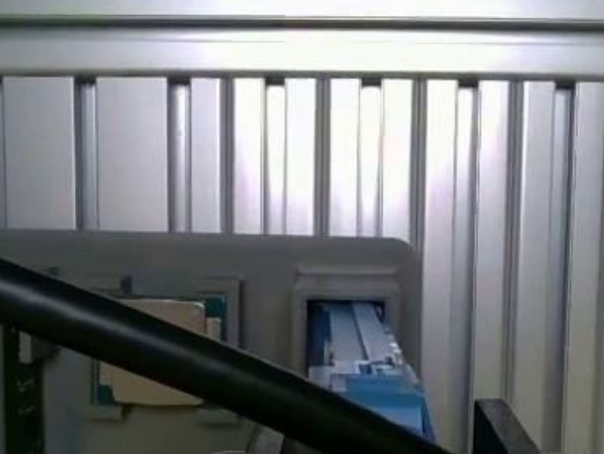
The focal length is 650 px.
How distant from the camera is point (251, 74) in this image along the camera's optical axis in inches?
10.72

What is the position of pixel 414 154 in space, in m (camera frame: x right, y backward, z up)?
(0.047, -0.269, 0.030)

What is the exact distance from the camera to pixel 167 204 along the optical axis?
0.28 metres

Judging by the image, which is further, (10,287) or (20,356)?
(20,356)

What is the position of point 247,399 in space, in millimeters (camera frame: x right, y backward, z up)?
(-6, -75, -20)

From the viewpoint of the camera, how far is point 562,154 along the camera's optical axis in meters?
0.27

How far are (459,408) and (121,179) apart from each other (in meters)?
0.17

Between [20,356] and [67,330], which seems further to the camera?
[20,356]

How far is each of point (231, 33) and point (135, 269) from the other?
0.10 metres

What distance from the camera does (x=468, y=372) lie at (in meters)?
0.27

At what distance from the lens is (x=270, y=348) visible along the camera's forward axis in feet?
0.87

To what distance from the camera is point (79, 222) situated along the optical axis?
0.28 meters

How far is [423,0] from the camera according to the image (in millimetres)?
267

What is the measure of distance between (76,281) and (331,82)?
13.3 cm

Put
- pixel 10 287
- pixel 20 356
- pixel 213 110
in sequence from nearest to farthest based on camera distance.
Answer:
pixel 10 287 < pixel 20 356 < pixel 213 110

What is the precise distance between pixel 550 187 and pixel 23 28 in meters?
0.23

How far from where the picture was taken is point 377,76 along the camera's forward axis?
0.27m

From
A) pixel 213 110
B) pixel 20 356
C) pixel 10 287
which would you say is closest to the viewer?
pixel 10 287

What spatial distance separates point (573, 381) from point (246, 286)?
14.5 centimetres

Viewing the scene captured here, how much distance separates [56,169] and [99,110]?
0.101 feet

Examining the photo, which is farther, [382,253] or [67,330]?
[382,253]

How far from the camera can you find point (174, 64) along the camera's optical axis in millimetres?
274

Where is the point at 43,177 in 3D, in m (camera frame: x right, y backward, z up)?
(-0.109, -0.278, 0.021)
